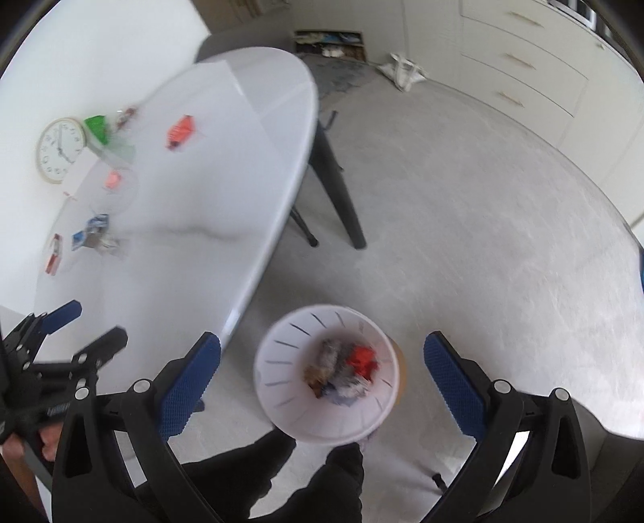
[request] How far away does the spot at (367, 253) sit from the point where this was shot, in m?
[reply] That's 1.001m.
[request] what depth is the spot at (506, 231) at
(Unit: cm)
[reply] I'd estimate 87.8cm.
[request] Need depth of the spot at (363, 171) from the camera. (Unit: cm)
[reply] The spot at (363, 171) sits about 115.2cm away.
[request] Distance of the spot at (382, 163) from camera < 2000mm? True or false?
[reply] true
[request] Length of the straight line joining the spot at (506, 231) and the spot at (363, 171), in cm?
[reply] ~74.6cm
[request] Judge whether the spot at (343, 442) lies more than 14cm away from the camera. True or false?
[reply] true
